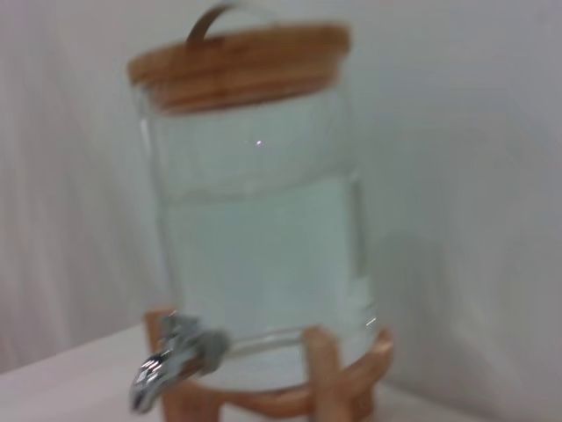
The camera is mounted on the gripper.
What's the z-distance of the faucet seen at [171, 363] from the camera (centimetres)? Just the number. 34.4
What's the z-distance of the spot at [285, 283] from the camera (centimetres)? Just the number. 34.3
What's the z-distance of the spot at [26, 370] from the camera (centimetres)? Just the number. 73.9
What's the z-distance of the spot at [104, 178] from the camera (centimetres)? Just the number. 99.7
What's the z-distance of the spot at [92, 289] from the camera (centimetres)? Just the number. 120.1
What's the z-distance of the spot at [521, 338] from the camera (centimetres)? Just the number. 42.5
